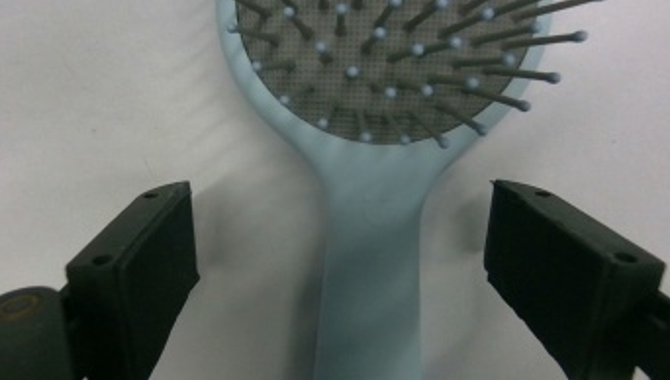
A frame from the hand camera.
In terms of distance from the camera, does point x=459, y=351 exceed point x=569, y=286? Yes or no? yes
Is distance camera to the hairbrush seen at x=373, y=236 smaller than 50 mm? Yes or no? no
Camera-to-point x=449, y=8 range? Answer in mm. 75 mm
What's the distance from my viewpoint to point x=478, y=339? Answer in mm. 112 mm
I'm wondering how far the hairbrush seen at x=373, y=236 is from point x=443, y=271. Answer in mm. 37 mm
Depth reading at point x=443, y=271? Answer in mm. 110 mm
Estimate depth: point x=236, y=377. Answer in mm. 109 mm
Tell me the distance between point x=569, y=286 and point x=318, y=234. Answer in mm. 56 mm
